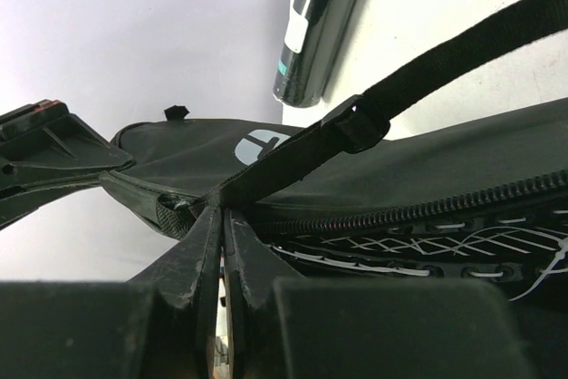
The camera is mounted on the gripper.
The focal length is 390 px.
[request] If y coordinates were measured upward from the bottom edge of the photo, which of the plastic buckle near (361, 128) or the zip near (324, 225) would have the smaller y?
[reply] the zip
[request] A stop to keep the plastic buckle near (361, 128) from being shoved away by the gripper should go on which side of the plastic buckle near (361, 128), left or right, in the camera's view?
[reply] right
